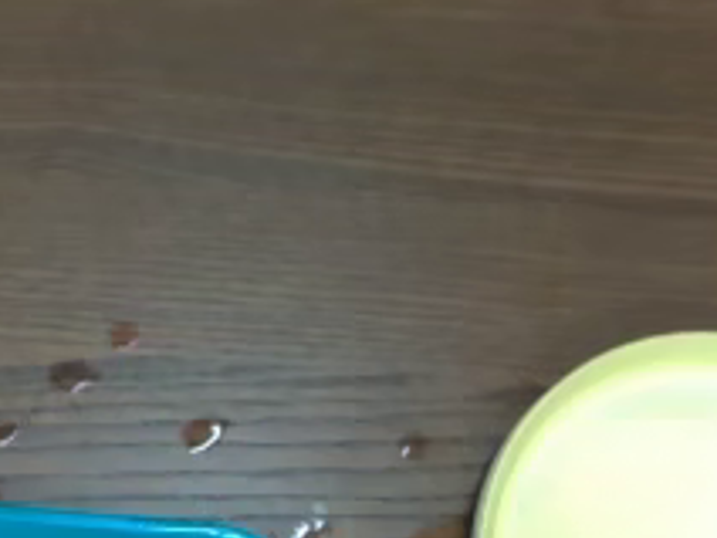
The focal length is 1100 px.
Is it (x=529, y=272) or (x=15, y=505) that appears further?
(x=529, y=272)

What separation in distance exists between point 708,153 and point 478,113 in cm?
9.8

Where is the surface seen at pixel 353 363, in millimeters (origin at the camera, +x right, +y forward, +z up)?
(-3, 452, -39)

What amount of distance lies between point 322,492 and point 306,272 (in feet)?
0.303

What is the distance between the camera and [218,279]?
45.7 centimetres

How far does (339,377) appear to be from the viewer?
0.449 meters

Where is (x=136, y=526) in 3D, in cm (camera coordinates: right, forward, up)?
(-8.2, 39.7, -9.6)

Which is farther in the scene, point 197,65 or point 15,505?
point 197,65

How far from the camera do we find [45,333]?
1.429 feet

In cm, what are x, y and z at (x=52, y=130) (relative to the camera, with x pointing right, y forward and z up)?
(-13.3, 47.1, 6.1)

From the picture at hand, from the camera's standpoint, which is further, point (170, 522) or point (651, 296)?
point (651, 296)

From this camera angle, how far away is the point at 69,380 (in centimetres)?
43.0

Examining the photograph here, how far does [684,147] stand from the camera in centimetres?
51.4

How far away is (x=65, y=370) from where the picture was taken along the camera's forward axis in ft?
1.415

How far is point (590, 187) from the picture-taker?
0.499 metres

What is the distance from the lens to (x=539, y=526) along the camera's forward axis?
0.431 metres

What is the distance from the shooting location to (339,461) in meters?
0.436

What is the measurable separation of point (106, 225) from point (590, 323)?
0.203 meters

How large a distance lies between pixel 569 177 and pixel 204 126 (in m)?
0.157

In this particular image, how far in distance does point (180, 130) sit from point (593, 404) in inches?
8.02

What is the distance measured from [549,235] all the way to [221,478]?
173mm
